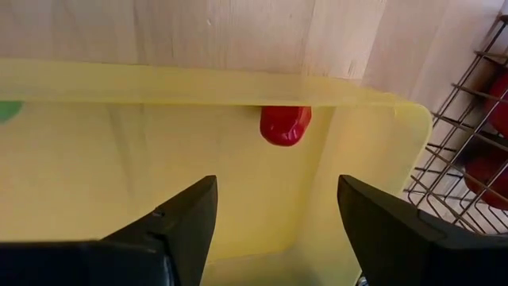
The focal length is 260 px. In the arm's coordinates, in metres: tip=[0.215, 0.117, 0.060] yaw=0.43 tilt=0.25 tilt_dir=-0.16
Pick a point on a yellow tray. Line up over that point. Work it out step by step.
Yellow tray: at (103, 156)
Spot straight below the gripper: (246, 119)
Error right in the image ≈ -0.092 m
Error up in the image ≈ -0.014 m
Image right, in the arm's axes = (cos(yaw), sin(yaw)) = (cos(0.43), sin(0.43)) = (0.909, 0.417)
Image up, in the arm's axes = (-sin(yaw), cos(yaw)) = (-0.417, 0.909)
Move = error right × image right + error up × image up = -0.092 × (0.909, 0.417) + (-0.014) × (-0.417, 0.909) = (-0.078, -0.051) m
Goal = tip + move = (0.215, 0.117) + (-0.078, -0.051) = (0.137, 0.066) m
Distance to move = √((-0.078)² + (-0.051)²) = 0.093 m
Lined up before the move (within 0.02 m)? 0.093 ≥ 0.02, so no
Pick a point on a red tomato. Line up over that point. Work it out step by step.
Red tomato: at (284, 122)
Spot straight below the gripper: (246, 119)
Error right in the image ≈ 0.015 m
Error up in the image ≈ 0.011 m
Image right, in the arm's axes = (cos(yaw), sin(yaw)) = (cos(0.43), sin(0.43)) = (0.909, 0.417)
Image up, in the arm's axes = (-sin(yaw), cos(yaw)) = (-0.417, 0.909)
Move = error right × image right + error up × image up = 0.015 × (0.909, 0.417) + 0.011 × (-0.417, 0.909) = (0.009, 0.016) m
Goal = tip + move = (0.215, 0.117) + (0.009, 0.016) = (0.224, 0.133) m
Distance to move = √(0.009² + 0.016²) = 0.018 m
Lined up before the move (within 0.02 m)? 0.018 < 0.02, so yes
